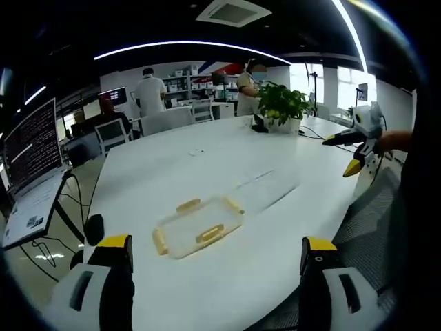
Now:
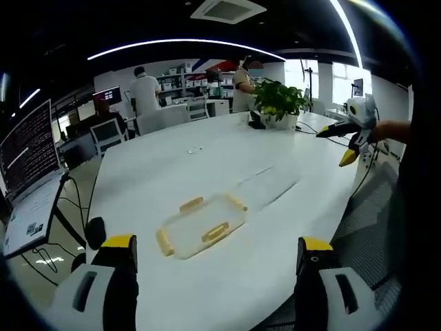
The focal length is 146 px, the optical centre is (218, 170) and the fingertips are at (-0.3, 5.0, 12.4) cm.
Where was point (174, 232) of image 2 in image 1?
[170, 232]
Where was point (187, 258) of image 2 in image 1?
[181, 257]
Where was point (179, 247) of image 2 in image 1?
[174, 247]
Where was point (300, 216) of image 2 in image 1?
[299, 221]
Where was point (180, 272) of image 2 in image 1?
[175, 271]
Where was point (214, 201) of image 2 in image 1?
[212, 203]
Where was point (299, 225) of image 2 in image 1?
[297, 229]
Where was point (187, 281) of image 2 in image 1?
[180, 280]
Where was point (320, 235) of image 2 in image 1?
[323, 236]
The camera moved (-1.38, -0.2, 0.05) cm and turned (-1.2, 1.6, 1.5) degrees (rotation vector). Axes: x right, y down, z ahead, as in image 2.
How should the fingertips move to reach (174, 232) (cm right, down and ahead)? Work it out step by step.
In image 1: (170, 232)
Lens distortion: small
Corrected for the turn = (170, 232) rotated by (1.2, -1.6, -1.5) degrees = (167, 230)
Disparity in x = 167 - 174 = -7 px, too small to triangulate
Estimated depth ≈ 27.8 cm
Right of the camera ≈ -9.1 cm
Down from the camera ≈ 13.0 cm
From the fingertips = (right, down, depth) - fingertips = (-9.1, 13.0, 27.8) - (-0.3, 5.0, 12.4) = (-8.8, 8.0, 15.4) cm
Would closing now pinch that exact spot? no
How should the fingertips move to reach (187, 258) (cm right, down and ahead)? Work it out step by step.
In image 1: (181, 257)
Lens distortion: too large to triangulate
Estimated depth ≈ 22.7 cm
Right of the camera ≈ -5.5 cm
Down from the camera ≈ 15.9 cm
From the fingertips = (right, down, depth) - fingertips = (-5.5, 15.9, 22.7) - (-0.3, 5.0, 12.4) = (-5.2, 10.9, 10.3) cm
Would closing now pinch that exact spot? no
